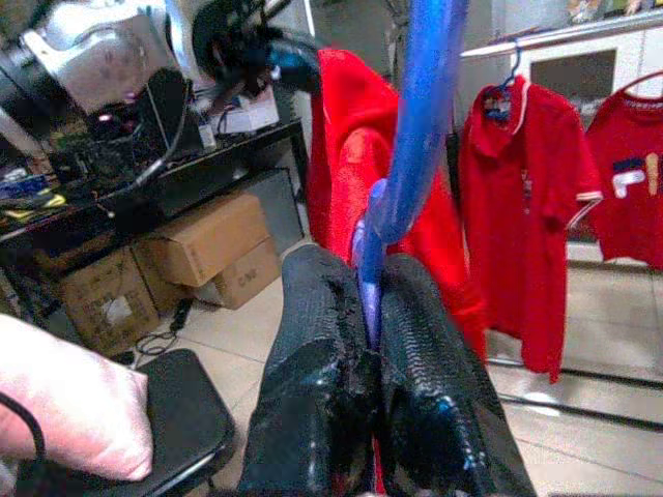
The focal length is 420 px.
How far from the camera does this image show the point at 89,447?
686 millimetres

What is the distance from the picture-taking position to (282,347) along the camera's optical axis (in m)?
0.064

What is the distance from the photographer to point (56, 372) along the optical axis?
2.354 ft

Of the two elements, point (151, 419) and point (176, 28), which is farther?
point (151, 419)

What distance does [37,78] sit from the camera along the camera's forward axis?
273 millimetres

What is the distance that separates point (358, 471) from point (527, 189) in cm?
92.3

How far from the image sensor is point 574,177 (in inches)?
29.82

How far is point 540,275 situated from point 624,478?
0.454 metres

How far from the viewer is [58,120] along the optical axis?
295mm

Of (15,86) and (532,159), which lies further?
(532,159)

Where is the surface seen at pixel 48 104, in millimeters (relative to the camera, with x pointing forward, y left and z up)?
(283, 194, 97)

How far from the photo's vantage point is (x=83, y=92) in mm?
293

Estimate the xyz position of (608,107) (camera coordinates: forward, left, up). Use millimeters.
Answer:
(849, -573, 284)

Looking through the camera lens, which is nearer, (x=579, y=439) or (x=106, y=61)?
(x=106, y=61)

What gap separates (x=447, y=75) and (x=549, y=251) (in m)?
0.898

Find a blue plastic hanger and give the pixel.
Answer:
(425, 124)

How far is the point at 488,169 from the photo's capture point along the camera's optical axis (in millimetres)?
967

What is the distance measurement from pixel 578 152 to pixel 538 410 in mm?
660
